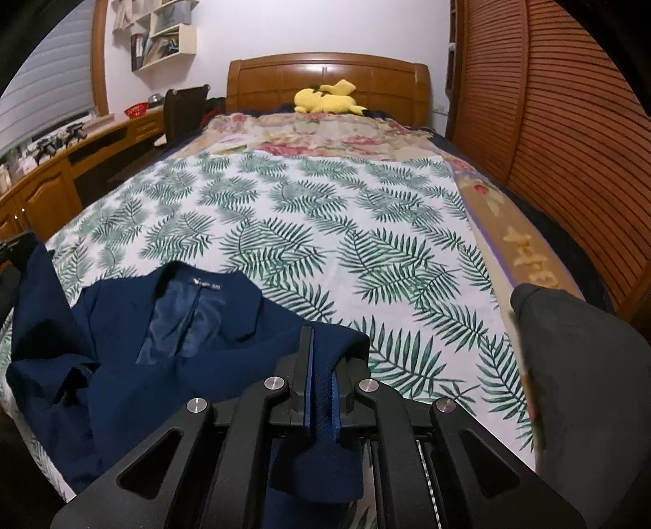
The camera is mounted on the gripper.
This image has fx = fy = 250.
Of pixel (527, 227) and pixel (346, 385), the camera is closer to pixel (346, 385).
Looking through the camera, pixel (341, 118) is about 126.1 cm away.
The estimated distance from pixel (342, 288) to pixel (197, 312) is 19.3 cm.
